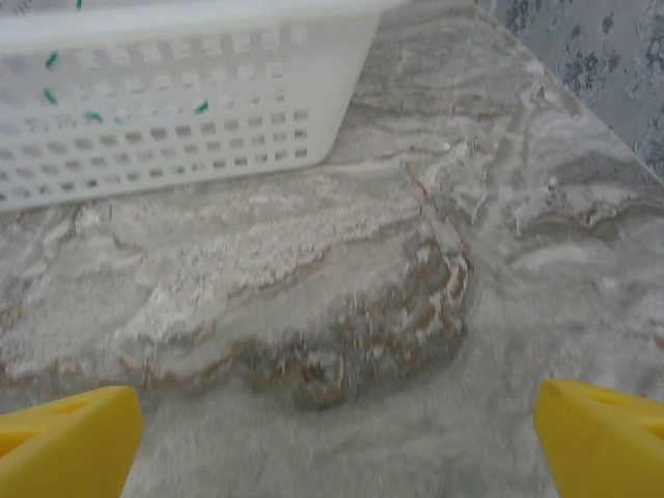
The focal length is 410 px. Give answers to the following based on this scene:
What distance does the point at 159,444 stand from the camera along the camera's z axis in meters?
0.145

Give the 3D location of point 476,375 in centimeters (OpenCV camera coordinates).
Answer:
(5.7, 5.0, 16.2)

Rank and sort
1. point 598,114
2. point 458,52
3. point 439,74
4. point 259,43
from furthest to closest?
point 598,114 > point 458,52 > point 439,74 > point 259,43

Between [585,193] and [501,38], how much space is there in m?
0.181

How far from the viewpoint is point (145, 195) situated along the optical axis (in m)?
0.220

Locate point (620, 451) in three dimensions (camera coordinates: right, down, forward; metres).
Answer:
(0.049, 0.034, 0.068)

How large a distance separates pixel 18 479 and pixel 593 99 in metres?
0.429

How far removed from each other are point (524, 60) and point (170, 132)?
0.278 m

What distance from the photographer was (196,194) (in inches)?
8.67

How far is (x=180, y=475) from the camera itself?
0.139 m

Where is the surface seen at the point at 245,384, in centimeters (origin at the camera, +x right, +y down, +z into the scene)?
(-3.5, 5.3, 15.9)

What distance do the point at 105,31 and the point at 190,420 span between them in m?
0.133

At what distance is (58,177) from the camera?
18.7 centimetres

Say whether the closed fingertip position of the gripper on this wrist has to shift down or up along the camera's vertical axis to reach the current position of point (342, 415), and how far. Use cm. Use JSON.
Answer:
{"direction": "down", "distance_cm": 2.7}

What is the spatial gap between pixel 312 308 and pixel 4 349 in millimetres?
129

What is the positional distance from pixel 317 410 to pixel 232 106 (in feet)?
0.411

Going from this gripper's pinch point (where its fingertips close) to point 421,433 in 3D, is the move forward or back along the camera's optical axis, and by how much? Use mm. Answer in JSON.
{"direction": "forward", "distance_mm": 55}

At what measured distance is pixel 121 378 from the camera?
0.524ft

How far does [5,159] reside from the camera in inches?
6.64

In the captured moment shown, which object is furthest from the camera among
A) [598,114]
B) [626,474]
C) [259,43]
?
[598,114]

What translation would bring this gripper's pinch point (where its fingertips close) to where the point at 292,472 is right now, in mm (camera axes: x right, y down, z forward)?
(-15, 42, 47)

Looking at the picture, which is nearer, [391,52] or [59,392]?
[59,392]

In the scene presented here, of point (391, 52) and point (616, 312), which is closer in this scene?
point (616, 312)

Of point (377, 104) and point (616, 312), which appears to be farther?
point (377, 104)

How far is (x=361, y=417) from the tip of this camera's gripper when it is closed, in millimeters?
65

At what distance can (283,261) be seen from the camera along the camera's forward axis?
194mm

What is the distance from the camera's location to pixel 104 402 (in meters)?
0.082
